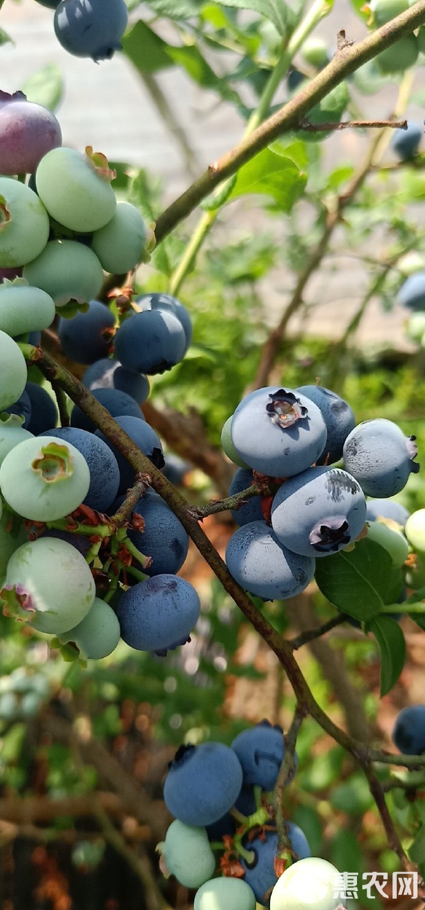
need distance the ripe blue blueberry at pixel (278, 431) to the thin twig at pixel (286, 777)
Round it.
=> 6 centimetres
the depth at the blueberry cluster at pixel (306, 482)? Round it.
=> 16 centimetres
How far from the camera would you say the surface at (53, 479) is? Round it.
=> 14 centimetres
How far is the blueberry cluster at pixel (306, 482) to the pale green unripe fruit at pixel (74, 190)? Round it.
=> 6 centimetres
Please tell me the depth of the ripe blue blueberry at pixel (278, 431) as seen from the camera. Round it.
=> 15 centimetres
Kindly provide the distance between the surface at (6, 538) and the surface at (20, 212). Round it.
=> 5 centimetres
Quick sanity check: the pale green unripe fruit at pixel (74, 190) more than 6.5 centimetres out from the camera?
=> yes
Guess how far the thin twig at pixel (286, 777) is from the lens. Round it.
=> 17 centimetres
